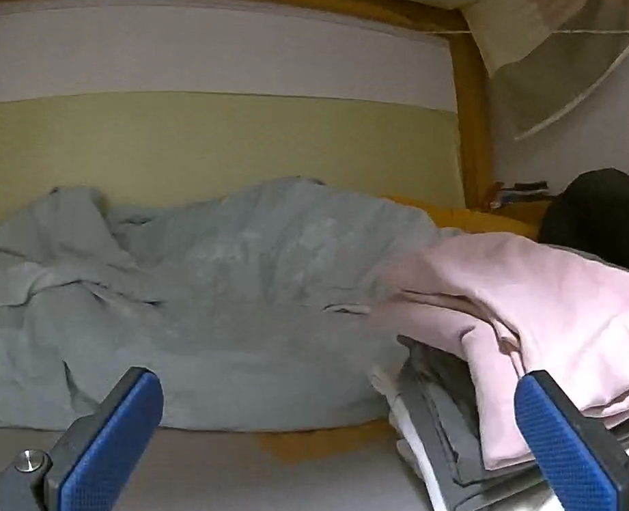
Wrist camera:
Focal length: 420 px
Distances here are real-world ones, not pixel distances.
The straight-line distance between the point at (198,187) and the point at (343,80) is 50.2 centimeters.
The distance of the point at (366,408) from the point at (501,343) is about 22.9 centimeters.
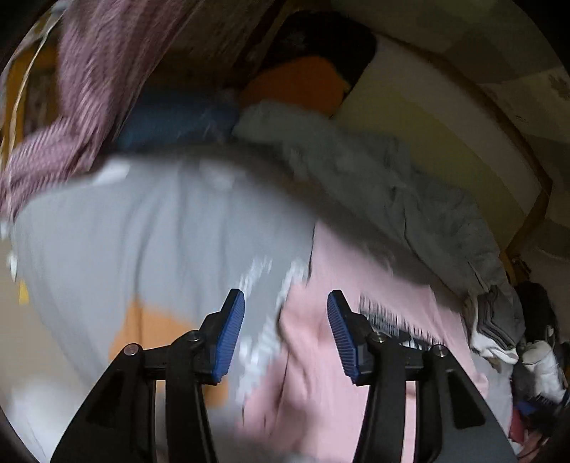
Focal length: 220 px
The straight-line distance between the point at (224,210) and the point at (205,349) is 29.0 centimeters.
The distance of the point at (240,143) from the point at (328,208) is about 35.8 centimeters.
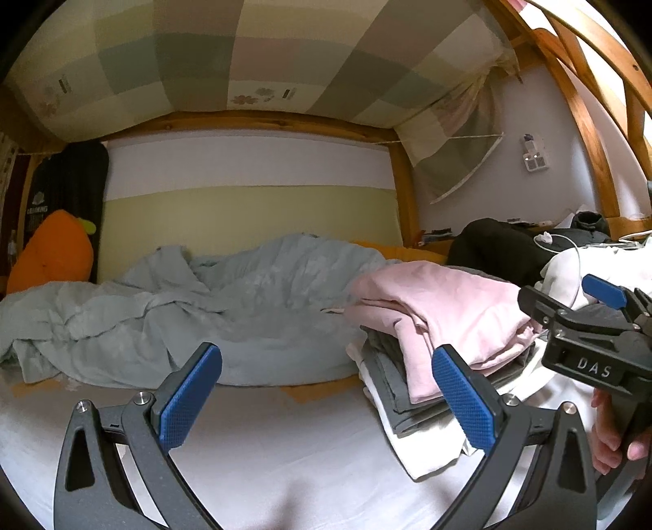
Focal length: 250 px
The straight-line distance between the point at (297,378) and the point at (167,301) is 33.9 centimeters.
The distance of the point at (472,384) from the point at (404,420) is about 13.8 centimeters.
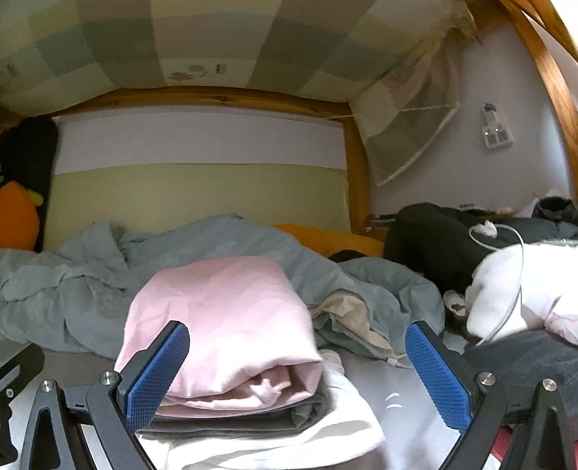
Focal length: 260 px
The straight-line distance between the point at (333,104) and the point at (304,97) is 16.5 centimeters.
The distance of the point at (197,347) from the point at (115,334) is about 33.3 centimeters.
